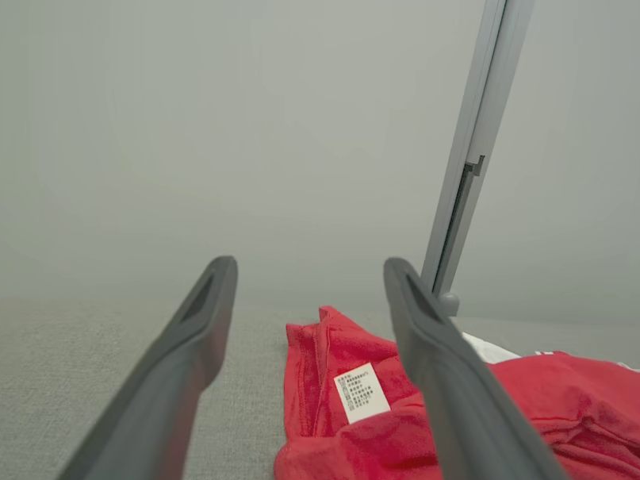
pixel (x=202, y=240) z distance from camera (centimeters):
68.5
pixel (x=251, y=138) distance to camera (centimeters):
62.0
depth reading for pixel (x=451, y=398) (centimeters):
6.5
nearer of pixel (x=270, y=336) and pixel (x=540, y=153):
pixel (x=270, y=336)
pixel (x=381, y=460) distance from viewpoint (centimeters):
22.6
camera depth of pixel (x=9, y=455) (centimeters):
23.0
